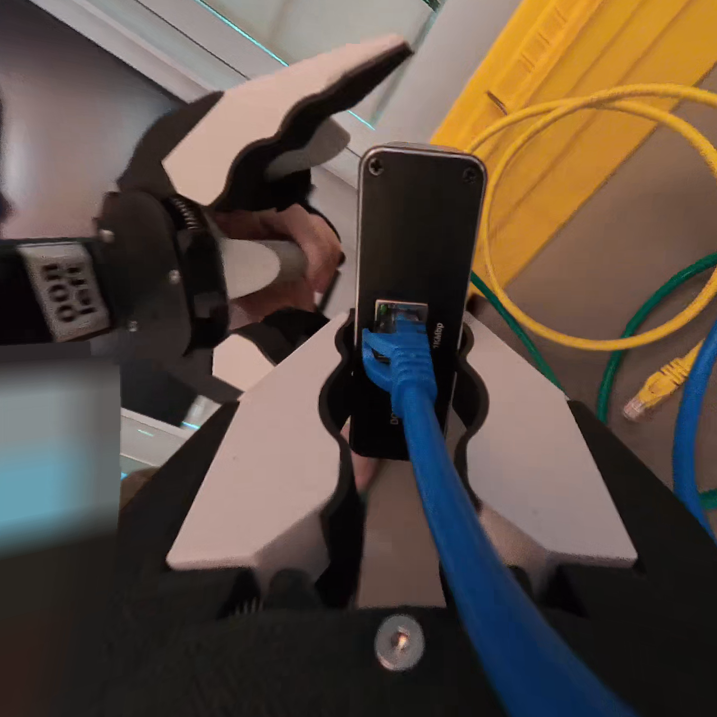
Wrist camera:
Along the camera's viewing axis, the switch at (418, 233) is 3.7 inches out.
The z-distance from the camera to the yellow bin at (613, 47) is 10.4 inches.
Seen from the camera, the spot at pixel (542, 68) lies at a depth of 17.0 inches.
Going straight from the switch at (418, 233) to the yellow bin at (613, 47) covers 11.7 inches.
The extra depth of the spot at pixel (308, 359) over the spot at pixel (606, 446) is 1.3 inches.
